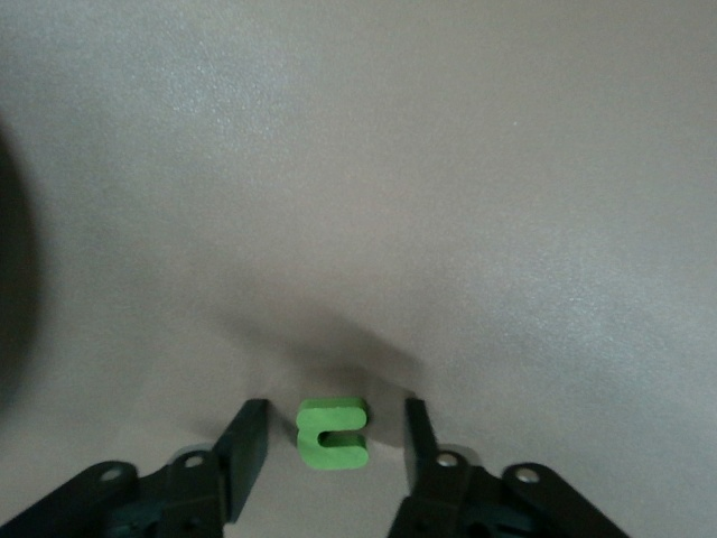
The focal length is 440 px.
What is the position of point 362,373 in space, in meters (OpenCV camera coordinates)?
(0.000, 0.035, 0.152)

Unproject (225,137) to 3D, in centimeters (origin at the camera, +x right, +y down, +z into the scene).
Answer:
(-4.4, -4.4, 13.9)

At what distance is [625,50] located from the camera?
0.458 ft

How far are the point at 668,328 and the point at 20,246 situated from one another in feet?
0.73

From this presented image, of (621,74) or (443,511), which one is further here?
(621,74)

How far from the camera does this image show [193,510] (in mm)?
88

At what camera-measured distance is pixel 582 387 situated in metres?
0.16

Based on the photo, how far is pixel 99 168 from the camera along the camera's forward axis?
13.8 centimetres

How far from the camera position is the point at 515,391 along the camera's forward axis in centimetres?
15.6

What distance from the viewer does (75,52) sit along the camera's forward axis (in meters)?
0.13

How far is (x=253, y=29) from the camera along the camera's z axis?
13.4 cm

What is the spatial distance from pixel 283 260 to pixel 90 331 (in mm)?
70

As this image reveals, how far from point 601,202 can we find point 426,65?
7.5cm

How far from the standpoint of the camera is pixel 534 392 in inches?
6.15

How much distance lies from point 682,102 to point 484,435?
13.2 cm

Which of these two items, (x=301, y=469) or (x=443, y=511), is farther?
(x=301, y=469)
